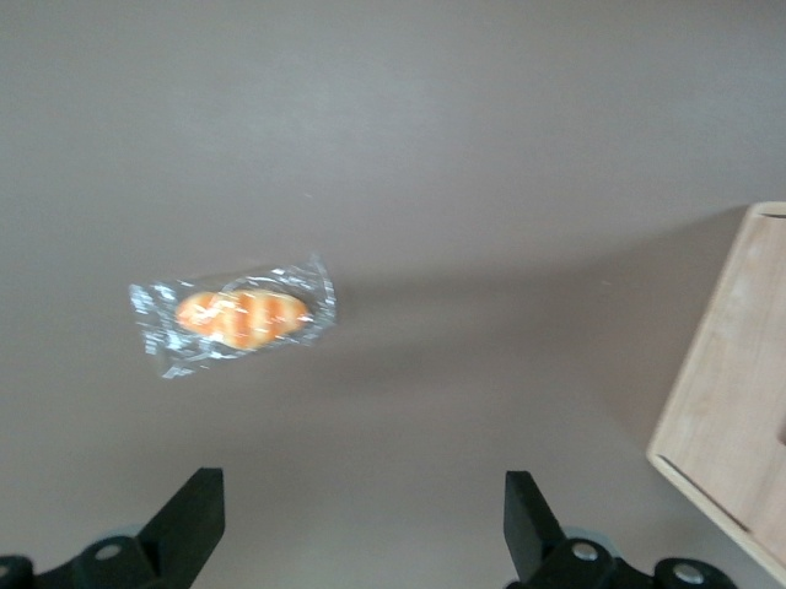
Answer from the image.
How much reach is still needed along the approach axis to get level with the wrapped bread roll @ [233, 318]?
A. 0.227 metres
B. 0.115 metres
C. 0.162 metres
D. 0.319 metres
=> D
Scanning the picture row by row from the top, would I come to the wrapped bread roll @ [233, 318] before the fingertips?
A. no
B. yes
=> B
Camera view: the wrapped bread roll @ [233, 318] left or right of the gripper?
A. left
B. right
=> A
